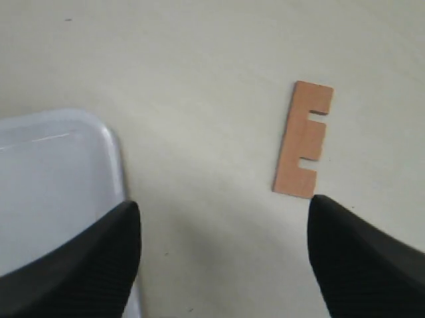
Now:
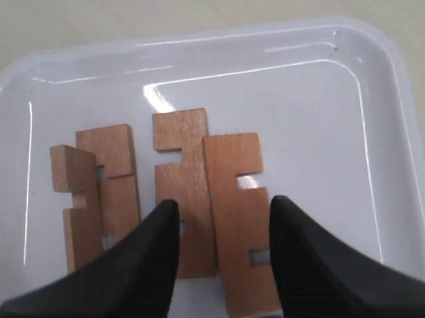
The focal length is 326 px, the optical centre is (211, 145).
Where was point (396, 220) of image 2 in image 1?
hidden
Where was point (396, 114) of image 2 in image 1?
[110, 172]
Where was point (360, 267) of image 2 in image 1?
on the gripper
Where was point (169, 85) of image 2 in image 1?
out of view
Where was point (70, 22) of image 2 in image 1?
out of view
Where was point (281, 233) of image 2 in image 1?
on the gripper
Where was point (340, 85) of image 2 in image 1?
[78, 150]
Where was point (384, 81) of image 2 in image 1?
[104, 146]
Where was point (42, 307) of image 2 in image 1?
on the gripper
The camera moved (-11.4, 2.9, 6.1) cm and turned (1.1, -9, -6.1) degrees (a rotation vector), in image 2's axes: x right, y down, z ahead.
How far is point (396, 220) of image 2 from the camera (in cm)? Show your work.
In image 1: hidden, so can't triangulate
Depth by eye ≈ 14.5 cm
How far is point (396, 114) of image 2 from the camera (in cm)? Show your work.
In image 1: (110, 172)
Lens distortion: small
Without the rotation = (110, 172) rotated by (-1.1, 9, 6.1) degrees = (161, 169)
Shift in x = 161 − 396 = -235 px
Pixels from centre = 161 − 211 = -50 px
Depth = (focal length × move right − pixels from centre × move ahead) ÷ shift = (326 × (-11.4) − (-50) × 6.1) ÷ (-235) = (-3716.4 − (-305)) ÷ (-235) = -3411.4 ÷ (-235) = 14.5 cm
